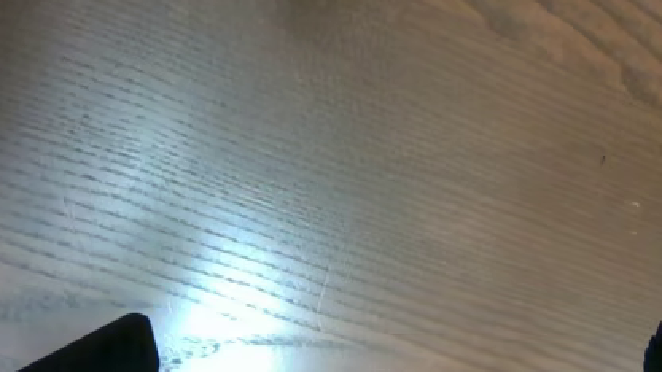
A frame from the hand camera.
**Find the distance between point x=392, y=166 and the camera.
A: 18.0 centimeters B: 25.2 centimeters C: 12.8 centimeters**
B

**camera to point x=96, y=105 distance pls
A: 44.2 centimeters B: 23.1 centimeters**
B

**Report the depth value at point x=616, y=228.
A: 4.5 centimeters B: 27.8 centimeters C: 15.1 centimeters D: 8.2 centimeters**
B

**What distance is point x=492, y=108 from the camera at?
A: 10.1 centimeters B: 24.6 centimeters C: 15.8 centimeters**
B

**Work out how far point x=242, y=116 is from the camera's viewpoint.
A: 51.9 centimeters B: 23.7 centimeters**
B

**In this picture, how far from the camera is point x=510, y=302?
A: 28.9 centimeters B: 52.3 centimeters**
A

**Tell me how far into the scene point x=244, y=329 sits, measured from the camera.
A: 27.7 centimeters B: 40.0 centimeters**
A

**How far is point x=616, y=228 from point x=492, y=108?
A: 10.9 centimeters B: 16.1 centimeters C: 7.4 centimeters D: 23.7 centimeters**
A

